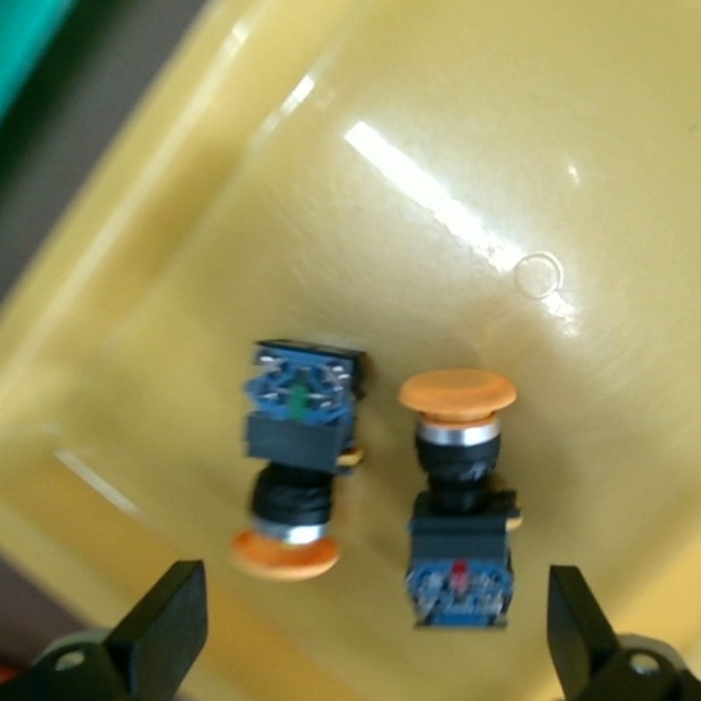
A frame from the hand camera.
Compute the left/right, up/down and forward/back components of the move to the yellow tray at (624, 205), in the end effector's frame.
Right by 82 mm, up by 110 mm and forward by 51 mm
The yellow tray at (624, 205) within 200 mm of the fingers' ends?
Yes
